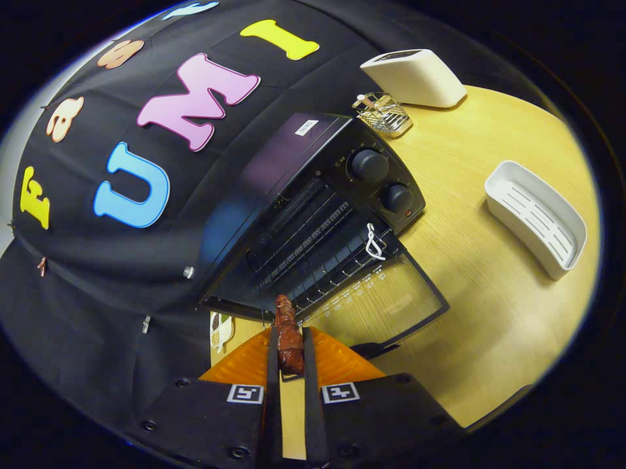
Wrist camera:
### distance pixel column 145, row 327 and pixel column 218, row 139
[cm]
96.2 cm

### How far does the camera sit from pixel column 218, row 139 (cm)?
55.4 cm

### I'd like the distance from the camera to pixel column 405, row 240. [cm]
30.2 cm

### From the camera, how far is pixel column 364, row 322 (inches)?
11.1 in

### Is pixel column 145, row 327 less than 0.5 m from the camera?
no

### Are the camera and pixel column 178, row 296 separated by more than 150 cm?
no

